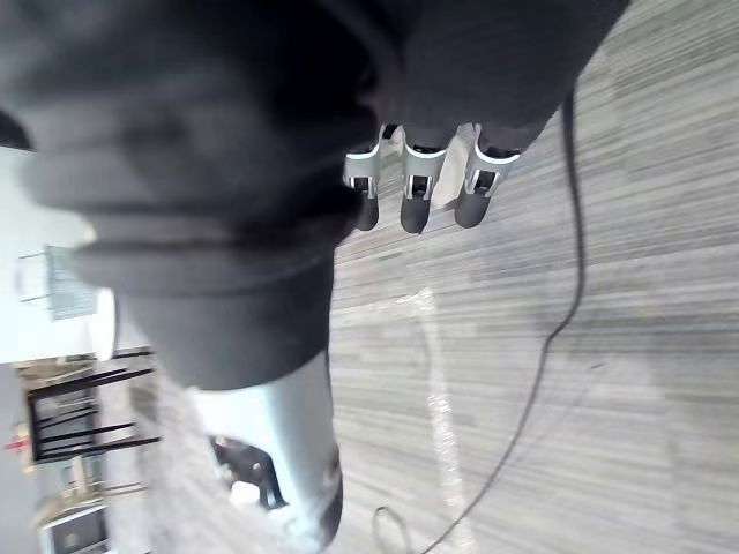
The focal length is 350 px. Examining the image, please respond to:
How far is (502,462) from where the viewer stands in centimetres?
70.4

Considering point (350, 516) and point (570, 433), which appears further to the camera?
point (350, 516)

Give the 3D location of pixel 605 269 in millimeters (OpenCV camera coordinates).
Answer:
(386, -33, 548)

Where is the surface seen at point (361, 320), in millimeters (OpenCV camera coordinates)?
(6, 82, 968)

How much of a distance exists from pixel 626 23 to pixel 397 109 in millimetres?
710

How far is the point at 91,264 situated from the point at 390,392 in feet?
2.94

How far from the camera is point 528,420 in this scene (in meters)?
0.66

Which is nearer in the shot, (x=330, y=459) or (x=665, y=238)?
(x=330, y=459)

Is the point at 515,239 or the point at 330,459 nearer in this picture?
the point at 330,459

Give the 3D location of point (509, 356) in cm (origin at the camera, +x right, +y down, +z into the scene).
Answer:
(28.8, 12.6, 67.2)

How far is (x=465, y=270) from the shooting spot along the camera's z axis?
0.72 m

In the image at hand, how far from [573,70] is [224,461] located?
13.4cm

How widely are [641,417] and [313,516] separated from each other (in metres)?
0.62

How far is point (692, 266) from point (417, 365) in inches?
20.79

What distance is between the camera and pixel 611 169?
0.54 m

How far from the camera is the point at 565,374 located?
606 mm

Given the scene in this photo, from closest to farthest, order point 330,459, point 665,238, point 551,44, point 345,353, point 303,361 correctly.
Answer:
point 551,44, point 303,361, point 330,459, point 665,238, point 345,353

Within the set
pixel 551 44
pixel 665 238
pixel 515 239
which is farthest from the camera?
pixel 515 239

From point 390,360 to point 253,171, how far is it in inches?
34.38

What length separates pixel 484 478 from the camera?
738 mm

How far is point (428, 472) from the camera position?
2.761 feet

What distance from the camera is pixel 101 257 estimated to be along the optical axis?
0.212 ft

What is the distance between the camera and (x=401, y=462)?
902 millimetres
